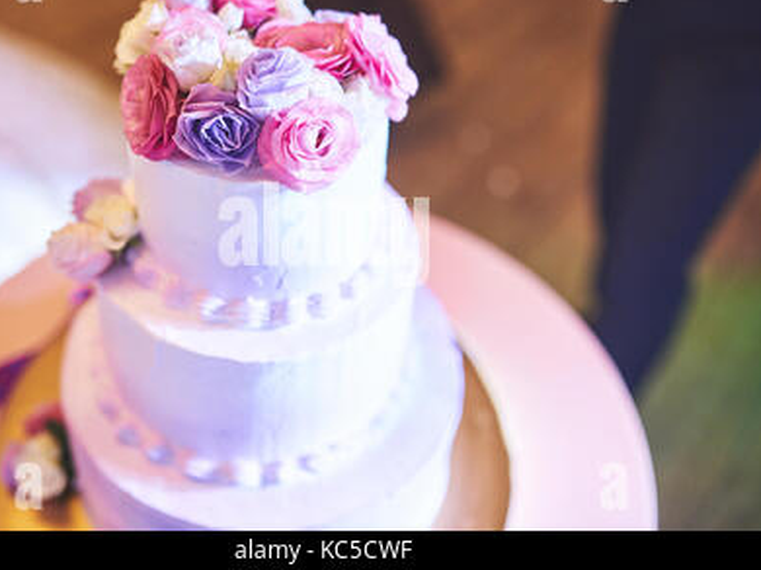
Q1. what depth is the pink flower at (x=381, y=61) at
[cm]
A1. 84.5 cm.

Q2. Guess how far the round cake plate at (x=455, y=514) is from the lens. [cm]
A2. 98.8 cm.

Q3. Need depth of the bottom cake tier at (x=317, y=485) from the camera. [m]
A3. 0.911 m.

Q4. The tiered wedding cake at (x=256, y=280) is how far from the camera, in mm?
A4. 866 mm.

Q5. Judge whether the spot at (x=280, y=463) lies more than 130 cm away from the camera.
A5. No.

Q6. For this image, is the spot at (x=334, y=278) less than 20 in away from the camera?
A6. No.

